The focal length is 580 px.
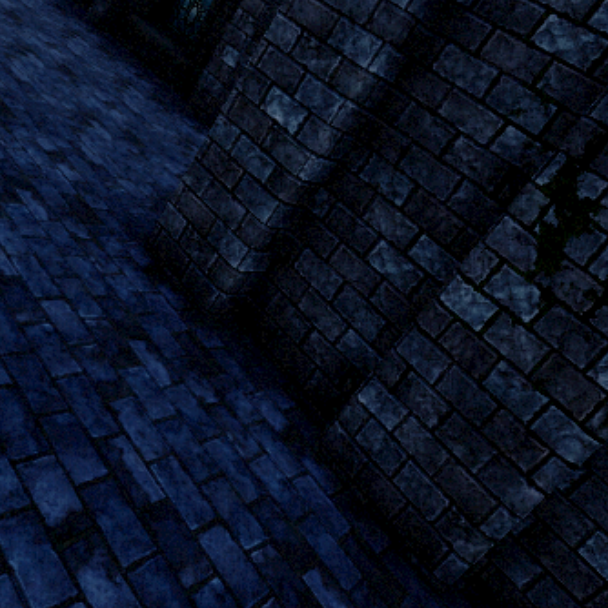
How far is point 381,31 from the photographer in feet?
10.4

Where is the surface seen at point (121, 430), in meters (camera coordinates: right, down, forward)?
(-0.87, 0.58, 2.75)

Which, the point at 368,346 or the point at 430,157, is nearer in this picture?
the point at 430,157

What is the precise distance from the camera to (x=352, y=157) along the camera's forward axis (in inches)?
143

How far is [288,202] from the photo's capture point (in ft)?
11.9

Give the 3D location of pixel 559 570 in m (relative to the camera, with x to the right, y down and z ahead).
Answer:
(1.27, 1.32, 3.20)

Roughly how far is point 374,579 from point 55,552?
157 centimetres

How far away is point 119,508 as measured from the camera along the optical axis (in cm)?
243

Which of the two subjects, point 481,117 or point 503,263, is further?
point 481,117

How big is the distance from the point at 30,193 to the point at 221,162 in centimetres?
137

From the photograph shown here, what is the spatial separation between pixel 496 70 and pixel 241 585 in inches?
112

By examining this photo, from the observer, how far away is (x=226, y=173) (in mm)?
3806

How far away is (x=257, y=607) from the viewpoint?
8.16 ft

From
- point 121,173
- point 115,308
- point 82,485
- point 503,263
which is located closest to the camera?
point 82,485

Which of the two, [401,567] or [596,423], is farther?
[401,567]

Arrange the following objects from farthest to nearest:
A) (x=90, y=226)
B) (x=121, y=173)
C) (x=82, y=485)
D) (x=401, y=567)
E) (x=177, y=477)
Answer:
(x=121, y=173) → (x=90, y=226) → (x=401, y=567) → (x=177, y=477) → (x=82, y=485)

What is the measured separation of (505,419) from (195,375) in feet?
5.47

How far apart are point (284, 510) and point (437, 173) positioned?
6.58 feet

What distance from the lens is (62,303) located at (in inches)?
126

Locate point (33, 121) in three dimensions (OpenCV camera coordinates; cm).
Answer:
(-240, -163, 484)

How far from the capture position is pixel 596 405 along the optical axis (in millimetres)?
2785

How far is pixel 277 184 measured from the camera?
3600 millimetres

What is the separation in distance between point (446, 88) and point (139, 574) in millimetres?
2870
